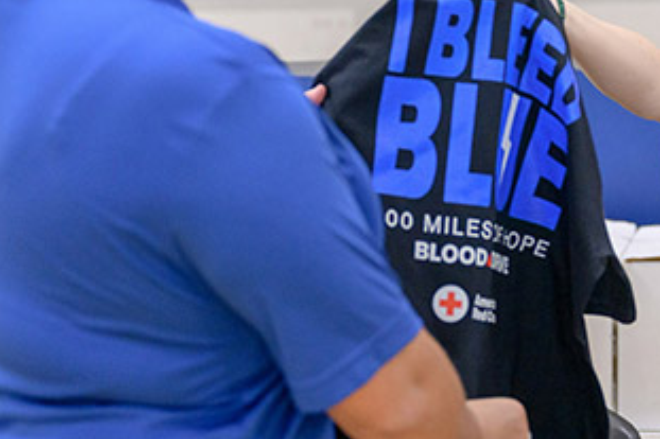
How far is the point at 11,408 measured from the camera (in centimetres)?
102

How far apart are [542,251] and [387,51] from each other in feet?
0.92

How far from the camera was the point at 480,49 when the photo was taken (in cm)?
160

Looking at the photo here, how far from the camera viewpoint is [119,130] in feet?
3.12

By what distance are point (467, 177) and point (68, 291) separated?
68 cm

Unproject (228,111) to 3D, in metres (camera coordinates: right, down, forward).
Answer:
(-0.06, -0.07, 0.94)

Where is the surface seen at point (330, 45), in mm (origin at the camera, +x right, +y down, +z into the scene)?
(1, -514, 4336)

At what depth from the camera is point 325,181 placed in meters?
0.95

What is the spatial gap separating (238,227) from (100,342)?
0.42ft

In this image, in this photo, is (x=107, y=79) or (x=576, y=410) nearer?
(x=107, y=79)

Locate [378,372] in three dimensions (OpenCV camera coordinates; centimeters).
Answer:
(3, 10, 99)

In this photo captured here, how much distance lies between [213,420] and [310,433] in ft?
0.30

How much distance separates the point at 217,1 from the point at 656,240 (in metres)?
1.66

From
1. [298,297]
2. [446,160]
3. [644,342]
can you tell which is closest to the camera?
[298,297]

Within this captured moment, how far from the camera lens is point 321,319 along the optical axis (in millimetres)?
959

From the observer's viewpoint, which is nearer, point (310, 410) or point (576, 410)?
point (310, 410)

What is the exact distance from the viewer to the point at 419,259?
1.59 m

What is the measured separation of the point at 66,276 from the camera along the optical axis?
0.98 metres

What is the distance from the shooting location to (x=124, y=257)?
0.97m

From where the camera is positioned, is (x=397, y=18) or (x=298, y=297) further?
(x=397, y=18)

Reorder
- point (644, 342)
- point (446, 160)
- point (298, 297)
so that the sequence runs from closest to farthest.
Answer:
point (298, 297), point (446, 160), point (644, 342)

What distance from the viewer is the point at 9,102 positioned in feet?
3.27

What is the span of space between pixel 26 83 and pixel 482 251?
0.70 metres
